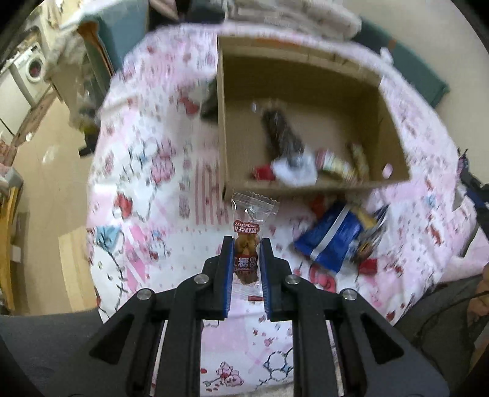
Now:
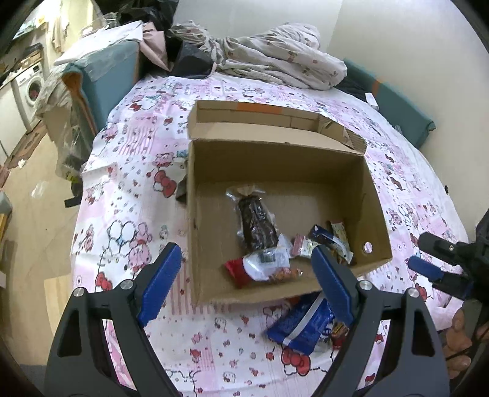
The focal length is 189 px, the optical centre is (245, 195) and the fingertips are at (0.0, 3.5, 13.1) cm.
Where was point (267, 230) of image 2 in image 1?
[293, 139]
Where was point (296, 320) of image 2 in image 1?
[323, 230]
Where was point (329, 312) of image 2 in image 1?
[355, 224]
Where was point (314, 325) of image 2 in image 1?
[341, 236]
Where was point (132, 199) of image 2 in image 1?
[155, 121]
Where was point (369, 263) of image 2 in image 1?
[388, 180]
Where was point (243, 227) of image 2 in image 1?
[269, 136]
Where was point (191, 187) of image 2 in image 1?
[221, 94]
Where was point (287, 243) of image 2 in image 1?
[311, 153]
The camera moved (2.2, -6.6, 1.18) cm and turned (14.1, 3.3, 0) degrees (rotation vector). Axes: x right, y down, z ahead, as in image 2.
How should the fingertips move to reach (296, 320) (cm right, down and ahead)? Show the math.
Match in image 1: (323, 230)
Lens distortion: too large to triangulate
Estimated depth ≈ 20.5 cm
Right of the camera ≈ 6.7 cm
Down from the camera ≈ 16.6 cm
From the fingertips = (right, down, depth) - fingertips = (6.7, 16.6, 20.5) - (0.0, 3.5, 13.1) = (6.7, 13.1, 7.4) cm
Between the fingers? no
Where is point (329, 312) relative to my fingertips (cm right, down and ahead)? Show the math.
Match in image 1: (355, 224)
Lens distortion: too large to triangulate
Estimated depth ≈ 20.2 cm
Right of the camera ≈ 11.4 cm
Down from the camera ≈ 15.9 cm
From the fingertips = (right, down, depth) - fingertips = (11.4, 15.9, 20.2) - (0.0, 3.5, 13.1) = (11.4, 12.4, 7.1) cm
Between the fingers? no
